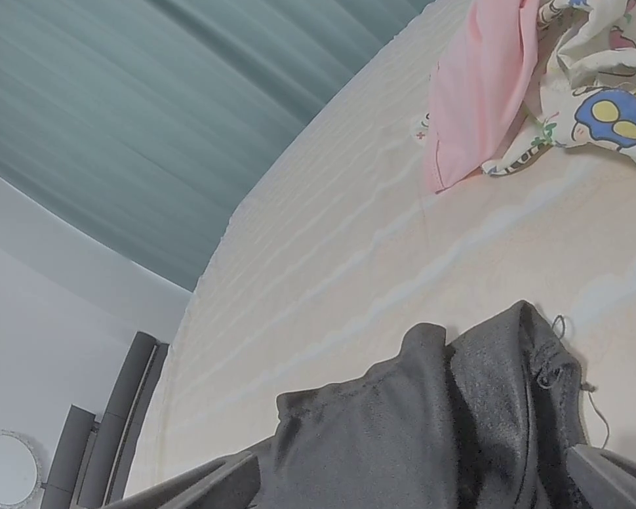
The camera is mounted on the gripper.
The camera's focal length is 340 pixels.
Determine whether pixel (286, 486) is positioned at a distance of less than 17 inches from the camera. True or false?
True
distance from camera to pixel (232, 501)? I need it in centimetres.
8 centimetres
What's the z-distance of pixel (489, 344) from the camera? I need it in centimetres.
13 centimetres
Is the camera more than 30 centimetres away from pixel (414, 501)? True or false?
False
